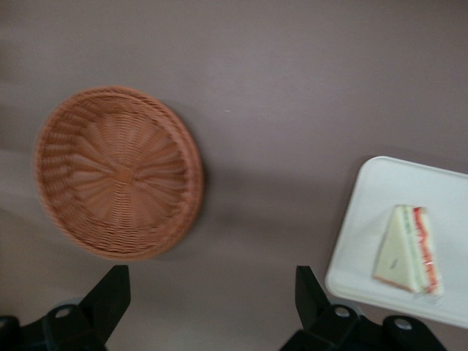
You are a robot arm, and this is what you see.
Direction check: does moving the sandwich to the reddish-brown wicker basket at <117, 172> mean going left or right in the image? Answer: Left
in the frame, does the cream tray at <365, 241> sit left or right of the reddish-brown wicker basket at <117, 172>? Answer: Right
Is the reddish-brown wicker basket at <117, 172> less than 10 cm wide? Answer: No
